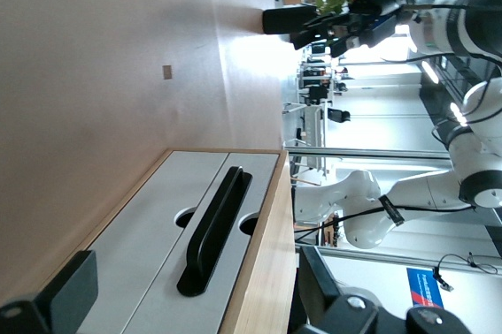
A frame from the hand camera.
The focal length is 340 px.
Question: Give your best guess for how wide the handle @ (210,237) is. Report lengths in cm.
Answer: 3.4 centimeters

